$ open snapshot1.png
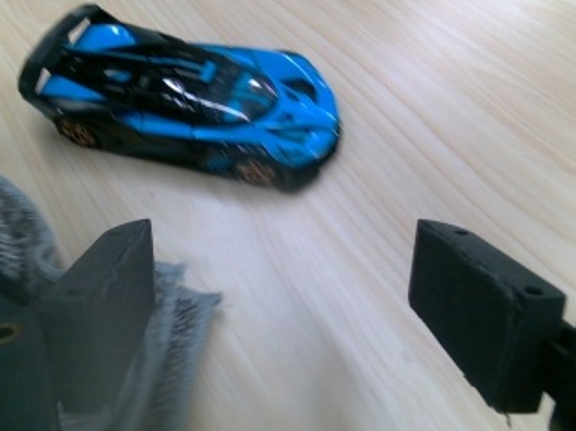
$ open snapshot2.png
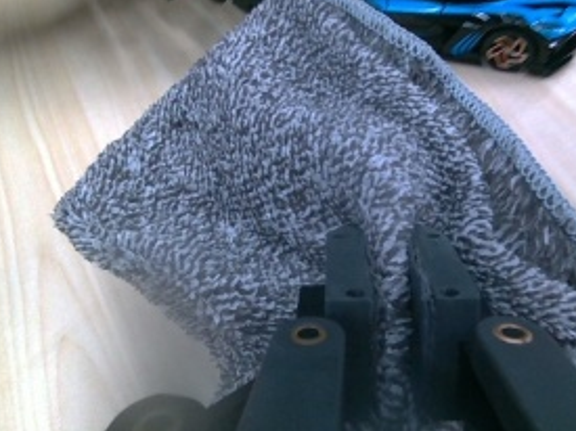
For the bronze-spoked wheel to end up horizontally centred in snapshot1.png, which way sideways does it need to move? right
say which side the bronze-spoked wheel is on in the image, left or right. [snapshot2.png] right
